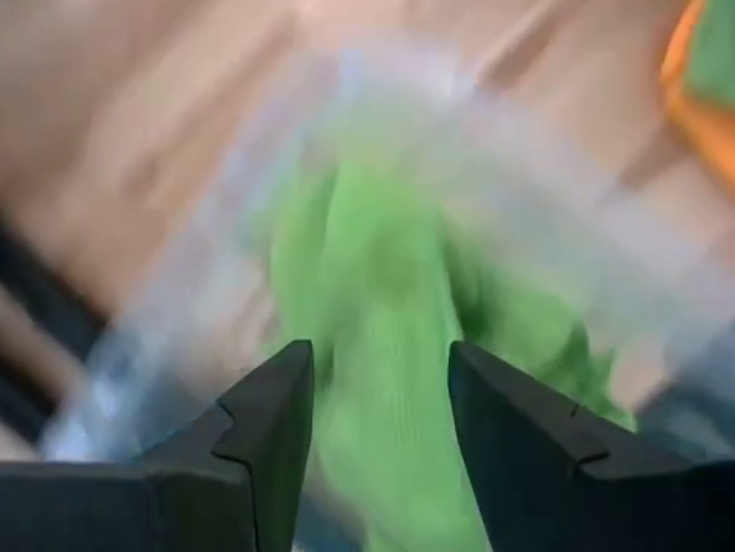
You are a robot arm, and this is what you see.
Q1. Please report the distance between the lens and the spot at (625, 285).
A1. 319 millimetres

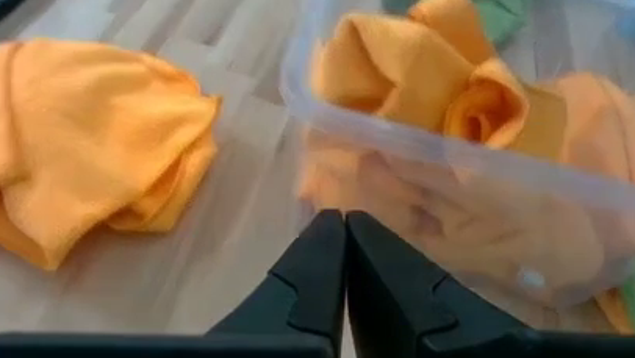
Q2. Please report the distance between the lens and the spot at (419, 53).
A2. 272 millimetres

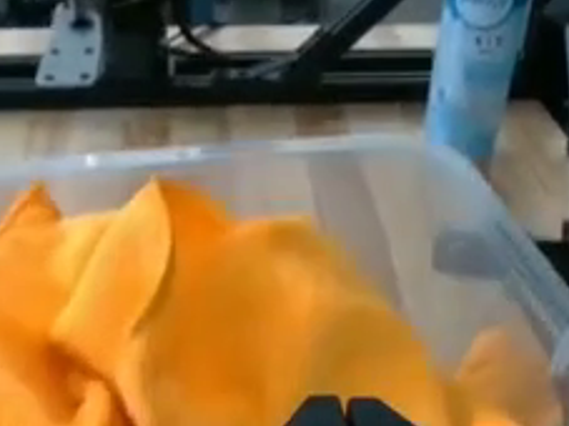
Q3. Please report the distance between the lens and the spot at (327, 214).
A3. 360 millimetres

